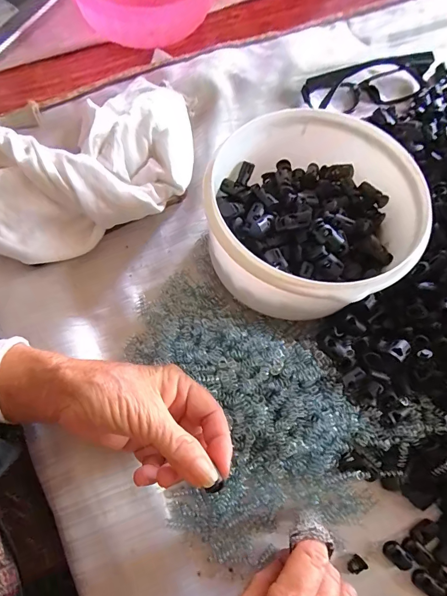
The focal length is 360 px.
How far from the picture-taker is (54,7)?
1.520 feet

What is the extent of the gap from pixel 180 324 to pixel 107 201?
11.7cm

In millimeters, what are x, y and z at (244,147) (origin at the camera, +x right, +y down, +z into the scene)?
(12, -115, 321)

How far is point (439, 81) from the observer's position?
0.462 metres

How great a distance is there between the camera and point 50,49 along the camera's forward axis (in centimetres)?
45.2

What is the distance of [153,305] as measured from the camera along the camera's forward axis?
1.037ft

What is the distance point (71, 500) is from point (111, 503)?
3.2 centimetres

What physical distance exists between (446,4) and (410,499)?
54.0 centimetres

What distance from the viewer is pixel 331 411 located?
270 mm

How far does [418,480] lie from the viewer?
0.281 meters

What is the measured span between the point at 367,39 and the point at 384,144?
0.741ft

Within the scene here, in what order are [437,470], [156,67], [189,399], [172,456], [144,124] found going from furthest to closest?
[156,67], [144,124], [437,470], [189,399], [172,456]

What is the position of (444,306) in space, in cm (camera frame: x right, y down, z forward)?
(16.1, 1.2, 29.2)

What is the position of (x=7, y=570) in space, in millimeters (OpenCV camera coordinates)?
(-170, 214, 225)

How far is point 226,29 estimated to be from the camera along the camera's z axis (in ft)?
1.551

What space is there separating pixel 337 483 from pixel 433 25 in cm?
50.8

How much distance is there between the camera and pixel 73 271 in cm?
32.7

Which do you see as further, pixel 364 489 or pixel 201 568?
pixel 364 489

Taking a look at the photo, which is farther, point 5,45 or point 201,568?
point 5,45

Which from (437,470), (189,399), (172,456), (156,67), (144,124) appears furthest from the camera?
(156,67)

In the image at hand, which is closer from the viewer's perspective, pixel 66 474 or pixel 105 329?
pixel 66 474

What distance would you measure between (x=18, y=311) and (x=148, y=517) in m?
0.221

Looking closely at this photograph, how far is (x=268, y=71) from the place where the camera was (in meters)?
0.430
